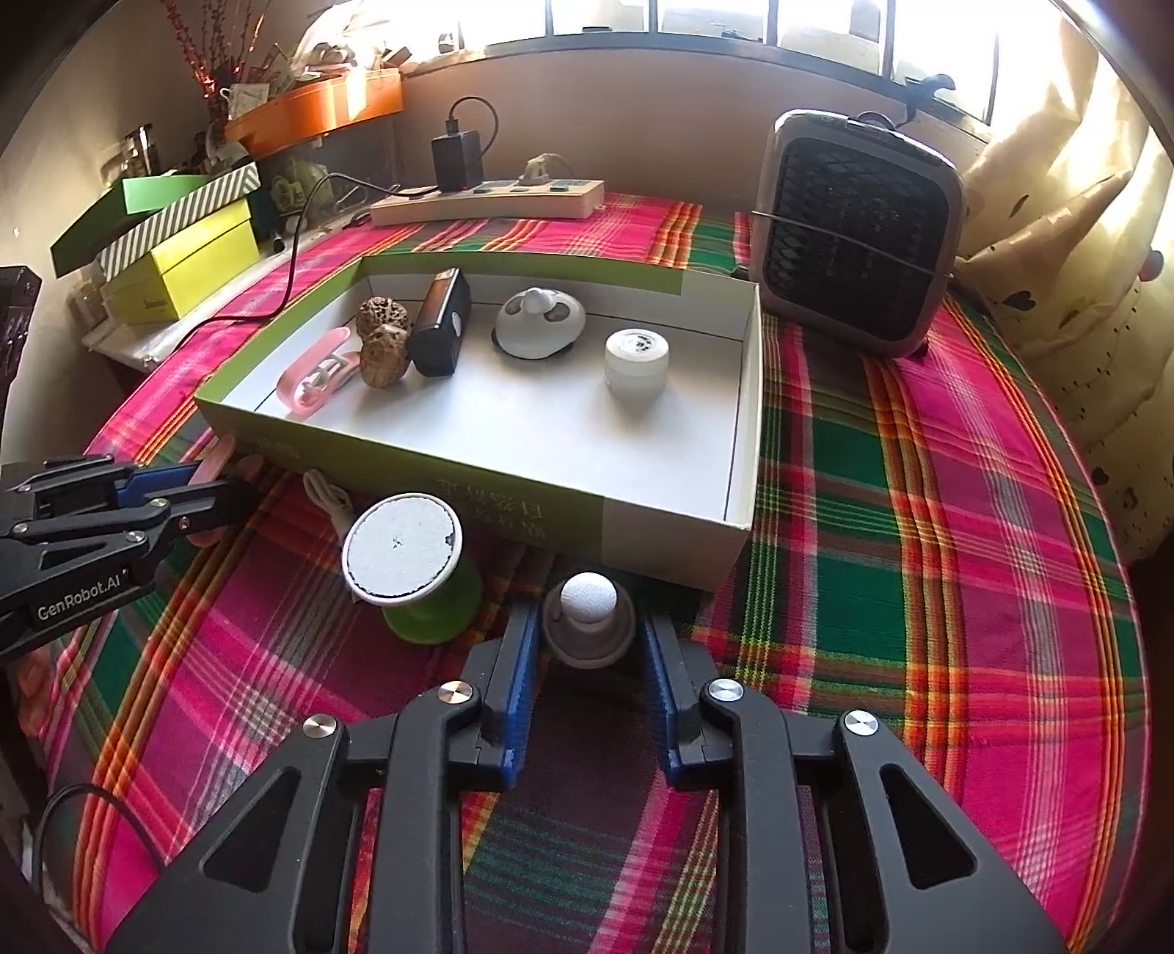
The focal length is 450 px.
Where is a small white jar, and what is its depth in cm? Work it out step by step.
Location: (633, 352)
Edges: (604, 363), (668, 363)
Size in the image = 668 − 604 = 64 px
Physical size ≈ 2.6 cm
Distance from the camera = focal length × physical size / size in the image = 450 × 2.6 / 64 = 18.3 cm
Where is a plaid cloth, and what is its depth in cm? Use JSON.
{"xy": [931, 574], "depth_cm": 13.0}
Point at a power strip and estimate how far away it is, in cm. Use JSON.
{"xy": [560, 197], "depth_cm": 34.8}
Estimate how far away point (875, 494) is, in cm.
15.5
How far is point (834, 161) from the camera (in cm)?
15.4
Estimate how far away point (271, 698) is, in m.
0.107
